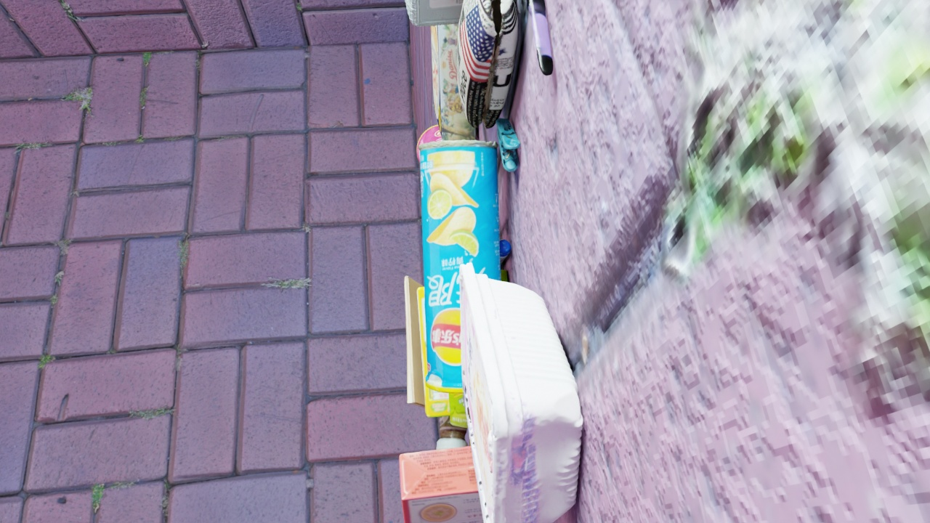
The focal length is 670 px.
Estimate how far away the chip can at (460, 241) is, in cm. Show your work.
Edge pixels: (450, 140), (460, 387)
Real size across the view ≈ 21.6 cm
Apparent size = √((460 - 450)² + (387 - 140)²) = 247 px
Depth = focal length · real size / apparent size = 670 · 21.6 / 247 = 58.6 cm
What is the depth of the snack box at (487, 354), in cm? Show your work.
Edge pixels: (485, 274), (491, 447)
Real size across the view ≈ 17.3 cm
Apparent size = √((491 - 485)² + (447 - 274)²) = 173 px
Depth = focal length · real size / apparent size = 670 · 17.3 / 173 = 67.0 cm
